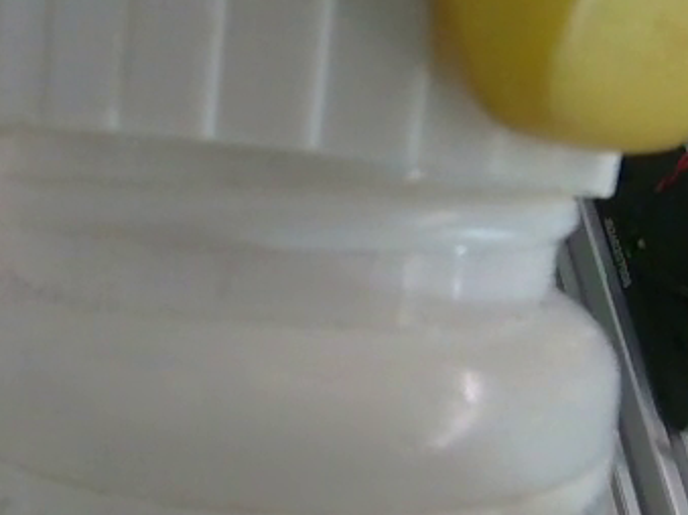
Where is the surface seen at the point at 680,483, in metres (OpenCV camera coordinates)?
(0.156, 0.106, 0.385)

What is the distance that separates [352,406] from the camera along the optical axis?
0.046 metres

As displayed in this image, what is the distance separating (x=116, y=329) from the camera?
0.155 ft

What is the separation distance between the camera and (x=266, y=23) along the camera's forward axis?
0.046 m

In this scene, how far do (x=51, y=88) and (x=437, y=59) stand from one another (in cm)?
2.3

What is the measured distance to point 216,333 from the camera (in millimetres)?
47

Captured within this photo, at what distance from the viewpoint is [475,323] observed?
53mm

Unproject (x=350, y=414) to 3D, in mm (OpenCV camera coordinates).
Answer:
(0, 9, 45)

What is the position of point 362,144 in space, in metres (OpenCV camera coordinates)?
(0.001, -0.006, 0.047)

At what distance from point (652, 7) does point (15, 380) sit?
42mm

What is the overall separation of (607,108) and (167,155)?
25mm

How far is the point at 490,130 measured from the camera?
1.97 inches

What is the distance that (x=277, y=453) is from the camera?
0.044 metres

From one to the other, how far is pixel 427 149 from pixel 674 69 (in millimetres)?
14

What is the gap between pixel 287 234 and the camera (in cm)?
4.8

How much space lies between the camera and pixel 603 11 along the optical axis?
0.044 m
